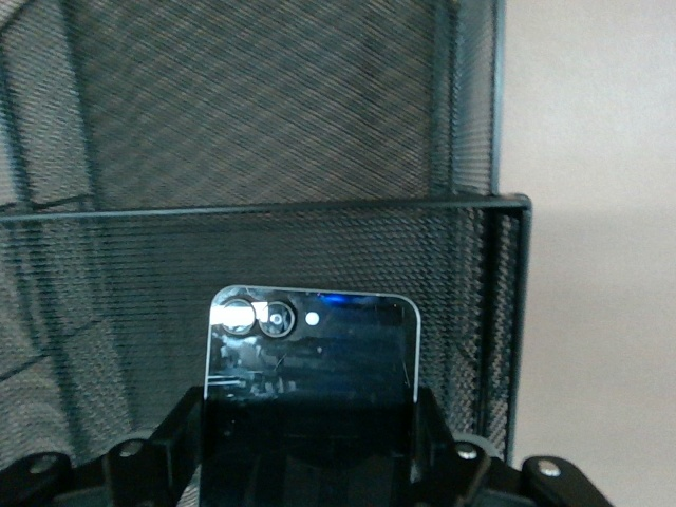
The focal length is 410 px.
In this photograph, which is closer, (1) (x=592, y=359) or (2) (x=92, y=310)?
(2) (x=92, y=310)

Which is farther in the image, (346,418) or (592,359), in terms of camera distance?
(592,359)

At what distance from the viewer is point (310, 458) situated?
14.2 cm

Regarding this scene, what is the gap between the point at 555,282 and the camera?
30.1cm

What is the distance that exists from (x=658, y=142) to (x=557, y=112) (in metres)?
0.075

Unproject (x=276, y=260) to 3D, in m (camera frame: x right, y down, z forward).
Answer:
(-0.046, 0.004, 0.295)

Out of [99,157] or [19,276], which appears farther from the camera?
[99,157]

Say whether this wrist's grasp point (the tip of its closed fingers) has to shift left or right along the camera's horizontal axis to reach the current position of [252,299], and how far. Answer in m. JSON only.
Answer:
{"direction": "left", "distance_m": 0.020}

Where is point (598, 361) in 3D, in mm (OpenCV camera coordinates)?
(200, 83, 314)

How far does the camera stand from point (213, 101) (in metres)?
0.272

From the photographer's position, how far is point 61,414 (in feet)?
0.823

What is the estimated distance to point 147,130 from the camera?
0.276m

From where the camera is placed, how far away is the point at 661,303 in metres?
0.304

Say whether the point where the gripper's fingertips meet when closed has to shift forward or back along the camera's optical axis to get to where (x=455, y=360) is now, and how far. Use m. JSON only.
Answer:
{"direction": "forward", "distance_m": 0.058}

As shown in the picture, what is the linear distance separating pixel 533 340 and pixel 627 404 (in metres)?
0.098

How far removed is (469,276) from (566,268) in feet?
0.533

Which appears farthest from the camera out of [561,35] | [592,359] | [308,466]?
[592,359]

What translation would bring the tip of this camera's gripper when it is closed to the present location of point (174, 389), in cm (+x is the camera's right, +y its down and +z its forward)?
(-11.7, 4.4, 14.9)

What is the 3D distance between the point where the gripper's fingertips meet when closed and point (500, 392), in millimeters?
77

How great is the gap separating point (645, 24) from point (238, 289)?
12.13 inches

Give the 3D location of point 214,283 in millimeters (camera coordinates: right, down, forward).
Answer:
(-92, 21, 298)

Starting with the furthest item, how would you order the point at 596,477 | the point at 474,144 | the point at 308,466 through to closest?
the point at 596,477, the point at 474,144, the point at 308,466

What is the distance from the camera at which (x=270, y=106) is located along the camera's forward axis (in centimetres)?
27.3

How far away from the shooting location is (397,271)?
0.296 metres

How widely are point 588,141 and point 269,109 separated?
0.219 m

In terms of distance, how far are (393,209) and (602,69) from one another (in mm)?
230

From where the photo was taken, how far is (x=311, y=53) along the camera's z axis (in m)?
0.266
